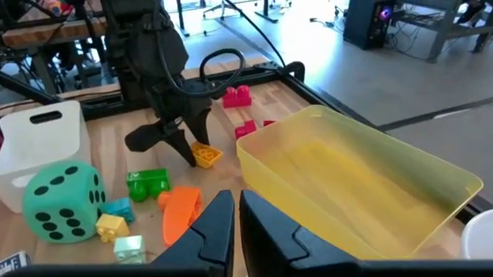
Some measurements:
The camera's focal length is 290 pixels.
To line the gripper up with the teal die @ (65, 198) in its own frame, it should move 18.8 centimetres left and 11.0 centimetres down.
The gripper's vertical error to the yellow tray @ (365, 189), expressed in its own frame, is 13.7 centimetres down.
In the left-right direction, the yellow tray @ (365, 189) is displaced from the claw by 21.3 centimetres right.
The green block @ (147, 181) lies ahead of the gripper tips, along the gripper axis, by 29.4 centimetres.
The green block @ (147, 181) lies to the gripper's left.
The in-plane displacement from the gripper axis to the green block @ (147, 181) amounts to 11.0 centimetres left and 12.9 centimetres down.
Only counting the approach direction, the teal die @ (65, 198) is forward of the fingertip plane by 20.7 centimetres.
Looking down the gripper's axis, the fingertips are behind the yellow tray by 28.4 centimetres.
